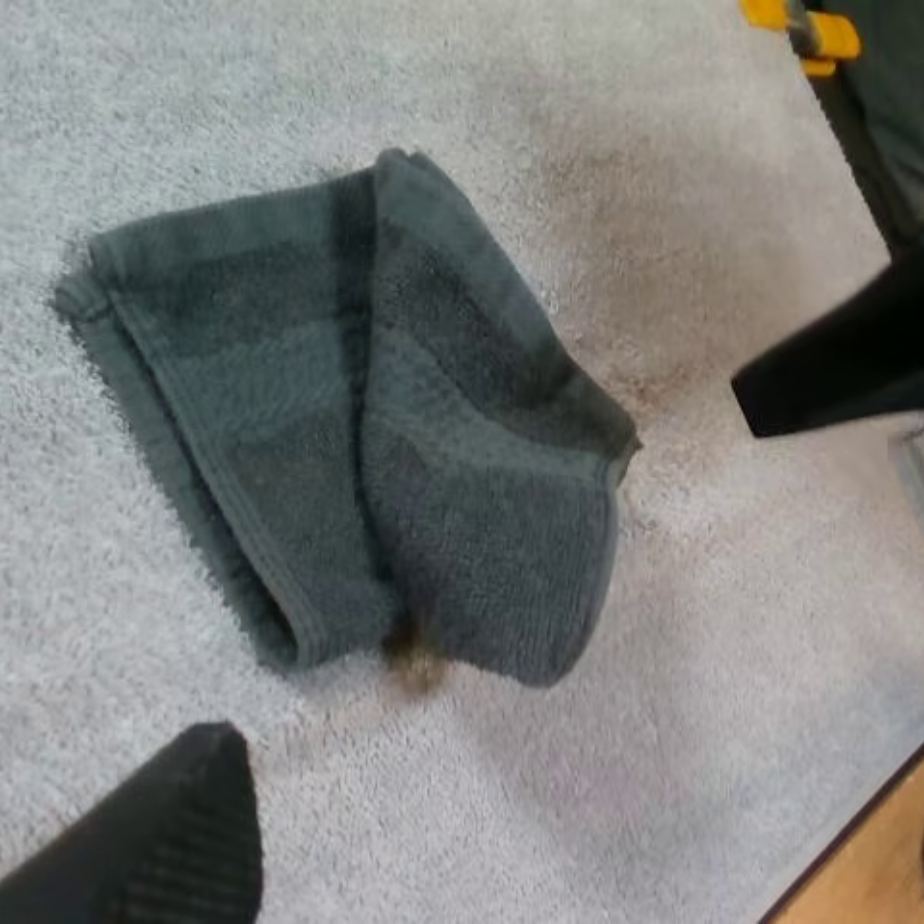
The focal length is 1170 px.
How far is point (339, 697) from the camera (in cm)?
33.4
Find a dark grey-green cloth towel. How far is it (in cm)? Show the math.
Pixel: (366, 422)
Edge pixels: (247, 198), (530, 681)
Span in pixels = √((530 − 247)² + (681 − 198)²) = 560 px
Actual span ≈ 17.2 cm
Distance = focal length × actual span ÷ span in pixels = 1170 × 17.2 ÷ 560 = 35.9 cm
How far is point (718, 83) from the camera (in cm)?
57.8
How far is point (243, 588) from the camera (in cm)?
32.5
